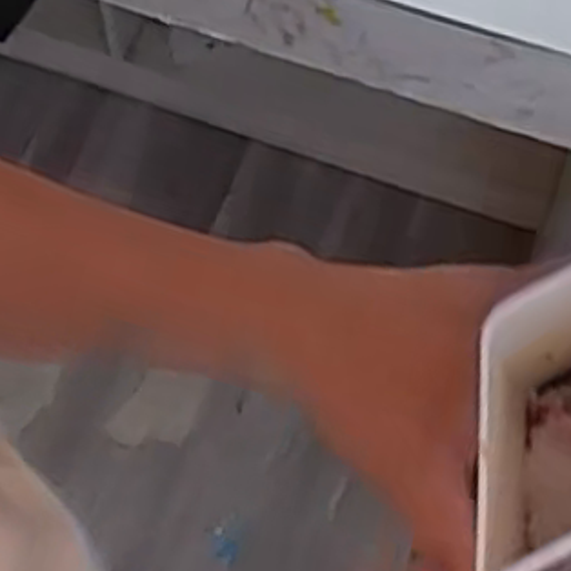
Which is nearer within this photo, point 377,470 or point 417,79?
point 377,470

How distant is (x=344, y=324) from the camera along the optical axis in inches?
14.98

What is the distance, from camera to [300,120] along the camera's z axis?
1.512 metres

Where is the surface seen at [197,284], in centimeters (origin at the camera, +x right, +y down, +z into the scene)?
(-3.2, -0.1, 41.2)

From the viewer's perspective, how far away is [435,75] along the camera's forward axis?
0.880 meters

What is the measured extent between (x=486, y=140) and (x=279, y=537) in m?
0.564

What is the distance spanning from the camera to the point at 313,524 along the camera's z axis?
1427 mm

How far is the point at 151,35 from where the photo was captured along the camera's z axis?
58.89 inches

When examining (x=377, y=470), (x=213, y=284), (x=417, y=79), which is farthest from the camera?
(x=417, y=79)

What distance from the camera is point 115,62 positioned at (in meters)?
1.555

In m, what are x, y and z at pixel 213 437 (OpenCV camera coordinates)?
(-0.093, 0.196, 1.473)

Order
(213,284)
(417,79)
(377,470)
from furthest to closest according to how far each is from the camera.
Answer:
1. (417,79)
2. (213,284)
3. (377,470)

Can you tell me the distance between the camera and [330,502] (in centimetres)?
143.0

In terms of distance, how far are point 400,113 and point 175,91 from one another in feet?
1.105

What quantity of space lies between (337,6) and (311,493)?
0.763 meters

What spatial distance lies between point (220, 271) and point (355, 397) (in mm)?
74

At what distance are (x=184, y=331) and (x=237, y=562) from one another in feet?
3.543

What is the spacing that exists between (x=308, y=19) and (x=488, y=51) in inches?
5.66

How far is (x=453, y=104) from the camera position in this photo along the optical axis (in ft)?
2.992

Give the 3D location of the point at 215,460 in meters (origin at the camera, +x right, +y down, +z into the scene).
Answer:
(-0.090, 0.225, 1.468)

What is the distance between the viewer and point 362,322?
0.376m

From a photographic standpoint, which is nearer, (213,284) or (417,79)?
(213,284)
